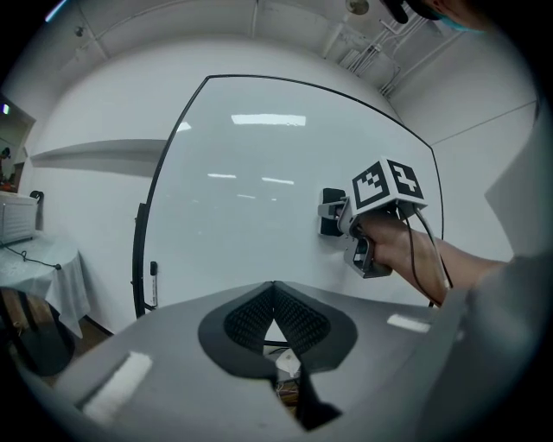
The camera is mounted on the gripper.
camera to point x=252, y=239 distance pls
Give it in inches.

Its depth is about 12 in.

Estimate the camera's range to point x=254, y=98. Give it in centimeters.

Point x=254, y=98 sits about 33 cm away.

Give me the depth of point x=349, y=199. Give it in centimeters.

Depth: 18 cm.

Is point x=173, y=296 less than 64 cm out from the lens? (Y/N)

Y.

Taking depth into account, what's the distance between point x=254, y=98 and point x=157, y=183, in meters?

About 0.40 m.

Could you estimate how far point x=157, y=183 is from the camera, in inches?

12 in.

